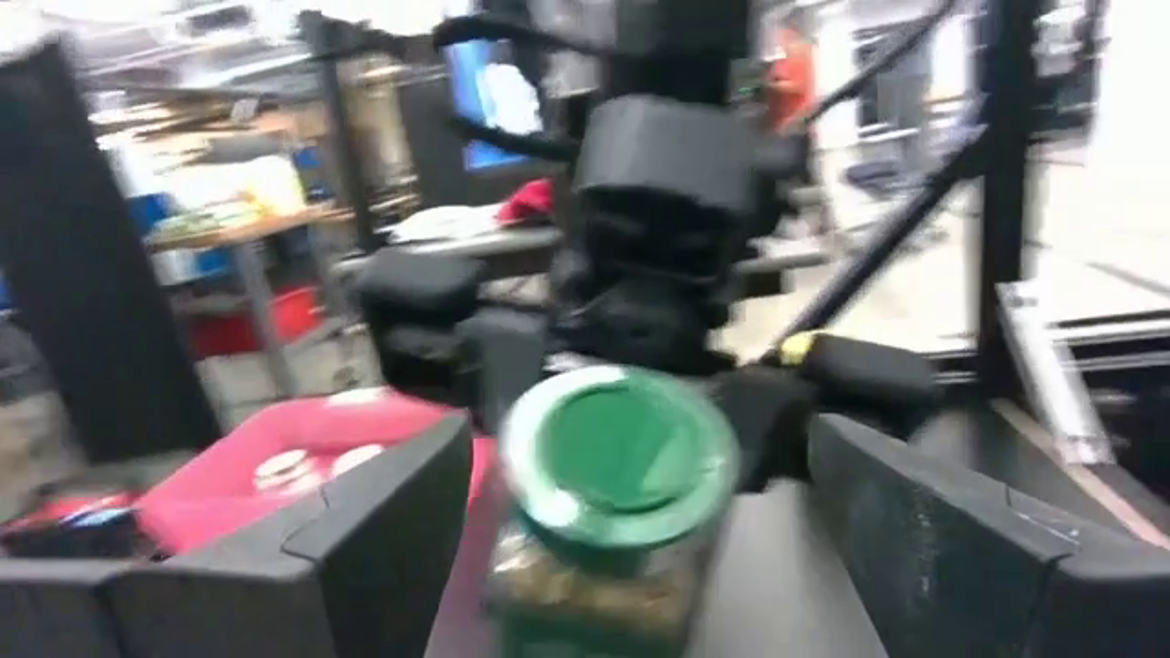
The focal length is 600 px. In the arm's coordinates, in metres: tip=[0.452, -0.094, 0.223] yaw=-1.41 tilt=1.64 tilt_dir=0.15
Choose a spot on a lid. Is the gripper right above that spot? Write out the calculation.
Lid: at (618, 439)
Spot straight below the gripper: (651, 489)
Offset right in the image ≈ -0.005 m
Offset up in the image ≈ 0.009 m
Image right, in the arm's axes = (cos(yaw), sin(yaw)) = (cos(-1.41), sin(-1.41)) = (0.160, -0.987)
Image up, in the arm's axes = (-sin(yaw), cos(yaw)) = (0.987, 0.160)
Move = offset right × image right + offset up × image up = -0.005 × (0.160, -0.987) + 0.009 × (0.987, 0.160) = (0.008, 0.006) m
Target = tip + move = (0.452, -0.094) + (0.008, 0.006) = (0.460, -0.088) m
Length of the move = √(0.008² + 0.006²) = 0.010 m
Lined up (within 0.02 m)? 0.010 < 0.02, so yes
